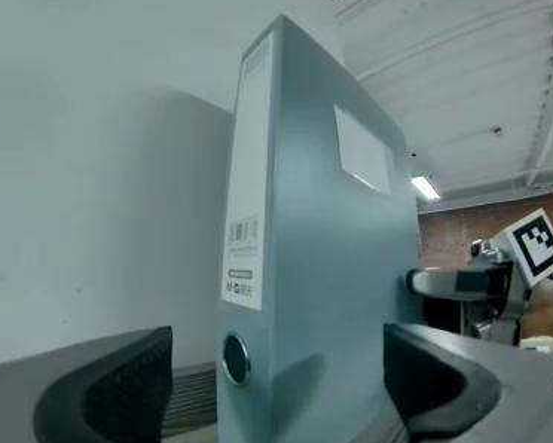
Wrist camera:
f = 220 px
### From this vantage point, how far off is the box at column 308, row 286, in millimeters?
Around 121 millimeters

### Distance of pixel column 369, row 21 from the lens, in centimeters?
Around 113.3 centimeters

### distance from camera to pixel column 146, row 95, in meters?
Around 0.194 meters

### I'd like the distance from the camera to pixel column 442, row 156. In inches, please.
Around 106.1 inches

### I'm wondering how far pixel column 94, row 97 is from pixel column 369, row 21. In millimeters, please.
Around 1760 millimeters

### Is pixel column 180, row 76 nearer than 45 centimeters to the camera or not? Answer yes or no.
Yes

